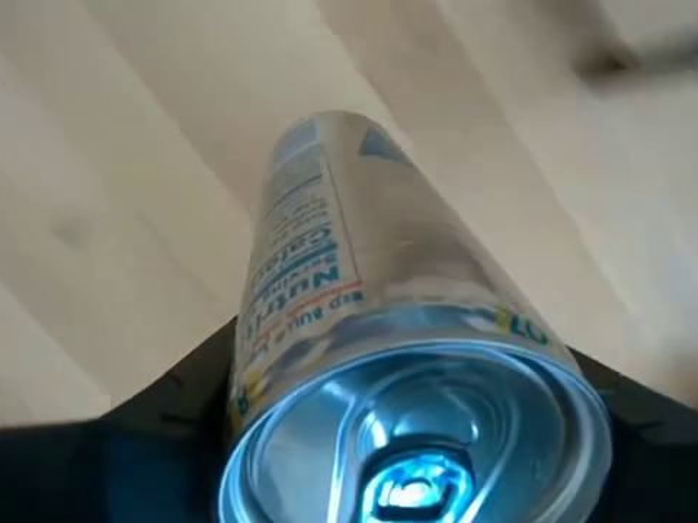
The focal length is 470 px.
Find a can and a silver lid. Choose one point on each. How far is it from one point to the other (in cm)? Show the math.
Can: at (419, 414), depth ~ 6.7 cm
Silver lid: at (448, 433), depth ~ 6.9 cm
Difference in the image plane ~ 0.6 cm
Depth difference = 6.9 - 6.7 = 0.2 cm
Total distance = sqrt(difference in the image plane**2 + depth difference**2) = sqrt(0.6**2 + 0.2**2) = 0.6 cm
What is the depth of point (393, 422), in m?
0.067
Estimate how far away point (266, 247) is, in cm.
9.2
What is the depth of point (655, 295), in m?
0.263
